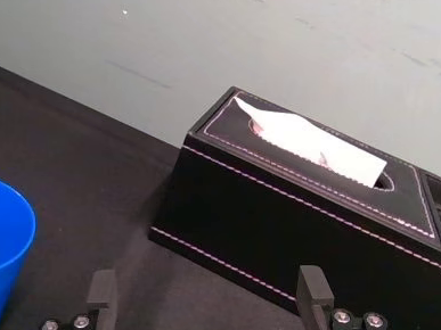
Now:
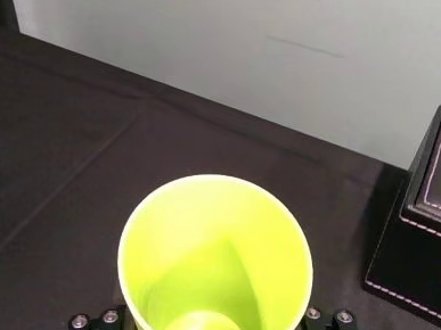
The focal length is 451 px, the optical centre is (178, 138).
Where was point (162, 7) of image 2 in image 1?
[5, 17]
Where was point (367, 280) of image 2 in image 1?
[152, 226]
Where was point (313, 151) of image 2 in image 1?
[125, 134]
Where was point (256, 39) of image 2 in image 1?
[94, 61]
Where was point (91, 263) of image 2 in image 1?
out of view
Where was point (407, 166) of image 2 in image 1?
hidden
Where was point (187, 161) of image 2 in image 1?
out of view
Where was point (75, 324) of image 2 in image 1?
on the gripper
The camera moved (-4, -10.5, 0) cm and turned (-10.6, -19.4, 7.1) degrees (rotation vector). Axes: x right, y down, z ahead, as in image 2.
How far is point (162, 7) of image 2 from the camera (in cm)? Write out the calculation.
In image 1: (5, 17)
Lens distortion: small
Without the rotation = (5, 17) rotated by (10.6, 19.4, -7.1) degrees = (142, -52)
Shift in y = -52 - 7 = -59 px
Pixels from centre = -52 - 138 = -190 px
Depth = (focal length × move down - pixels from centre × move ahead) / shift = (451 × (-10.5) - (-190) × 0) / (-59) = (-4735.5 - 0) / (-59) = -4735.5 / (-59) = 80.3 cm
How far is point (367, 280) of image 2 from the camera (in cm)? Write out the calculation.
In image 1: (152, 226)
Lens distortion: small
Without the rotation = (152, 226) rotated by (10.6, 19.4, -7.1) degrees = (314, 136)
Shift in y = 136 - 280 = -144 px
Pixels from centre = 136 - 138 = -2 px
Depth = (focal length × move down - pixels from centre × move ahead) / shift = (451 × (-10.5) - (-2) × 0) / (-144) = (-4735.5 - 0) / (-144) = -4735.5 / (-144) = 32.9 cm
